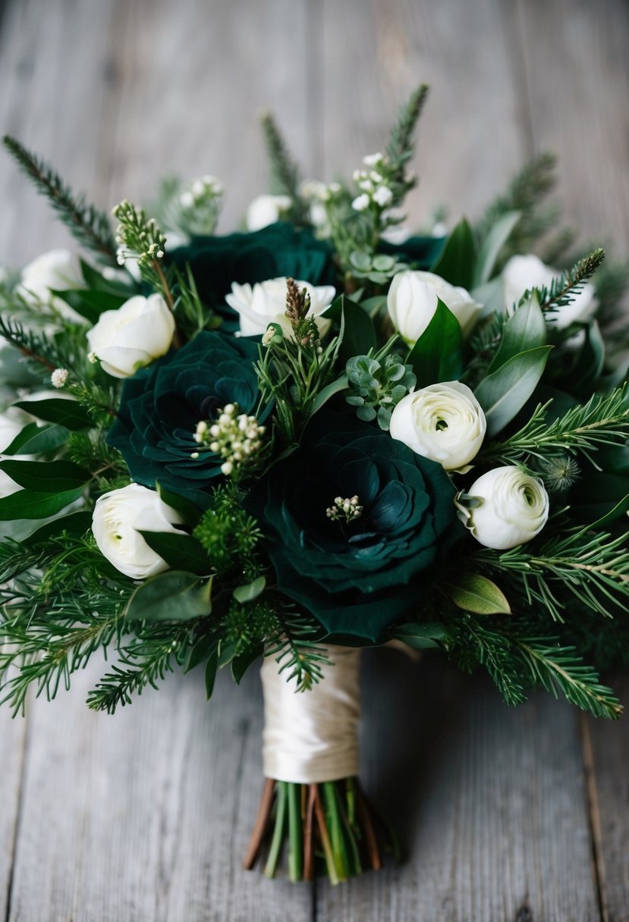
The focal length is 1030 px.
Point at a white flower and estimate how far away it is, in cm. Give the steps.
Location: (274, 305)
Edges: (230, 306), (331, 302)
Size in pixels = √((331 − 230)² + (306 − 302)²) = 101 px
Real size ≈ 4.8 cm
Depth = focal length × real size ÷ size in pixels = 1030 × 4.8 ÷ 101 = 49.0 cm
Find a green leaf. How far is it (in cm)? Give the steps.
Location: (171, 597)
Edges: (127, 606), (211, 591)
Size in pixels = √((211 − 127)² + (606 − 591)²) = 85 px
Real size ≈ 3.6 cm
Depth = focal length × real size ÷ size in pixels = 1030 × 3.6 ÷ 85 = 43.6 cm
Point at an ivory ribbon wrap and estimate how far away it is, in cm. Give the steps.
Location: (312, 722)
Edges: (294, 781), (337, 647)
Size in pixels = √((337 − 294)² + (781 − 647)²) = 141 px
Real size ≈ 7.5 cm
Depth = focal length × real size ÷ size in pixels = 1030 × 7.5 ÷ 141 = 54.8 cm
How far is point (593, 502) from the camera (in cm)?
50.1
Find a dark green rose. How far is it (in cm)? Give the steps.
Location: (365, 544)
Edges: (336, 413), (376, 638)
Size in pixels = √((376 − 336)² + (638 − 413)²) = 229 px
Real size ≈ 9.9 cm
Depth = focal length × real size ÷ size in pixels = 1030 × 9.9 ÷ 229 = 44.5 cm
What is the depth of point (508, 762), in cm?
59.7
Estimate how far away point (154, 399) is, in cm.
47.0
